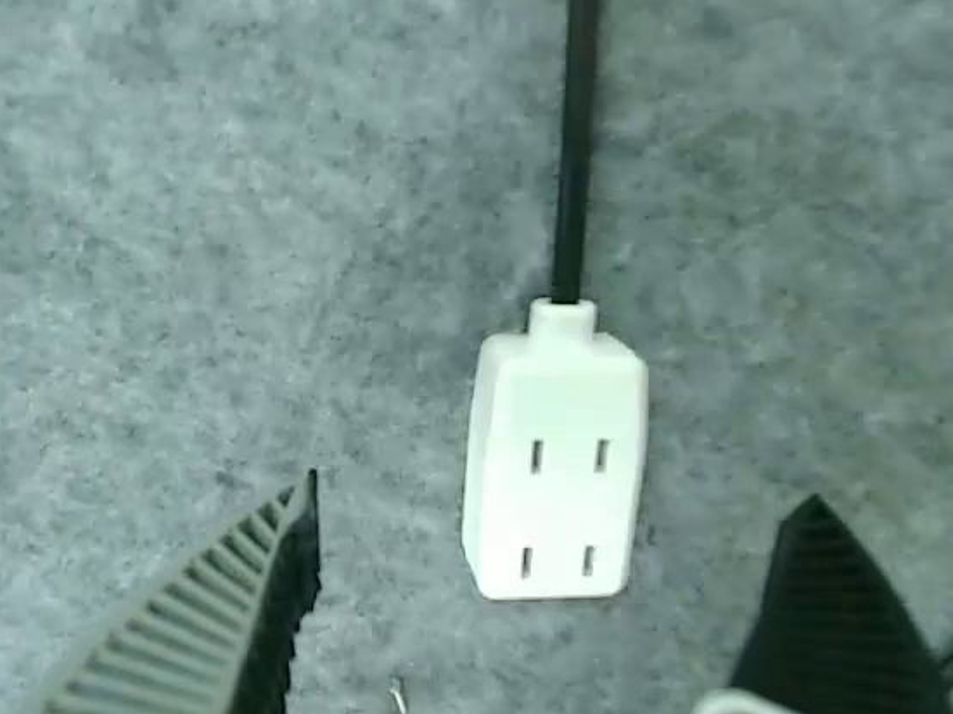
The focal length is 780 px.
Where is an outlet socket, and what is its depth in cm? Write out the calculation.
Location: (556, 467)
Opposite edges: (546, 597), (566, 304)
Apparent span = sqrt((566 - 546)^2 + (597 - 304)^2) = 294 px
Real span ≈ 5.6 cm
Distance = focal length * real span / apparent span = 780 * 5.6 / 294 = 14.9 cm
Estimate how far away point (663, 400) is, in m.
0.161
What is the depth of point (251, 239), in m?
0.148
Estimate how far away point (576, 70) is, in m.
0.141
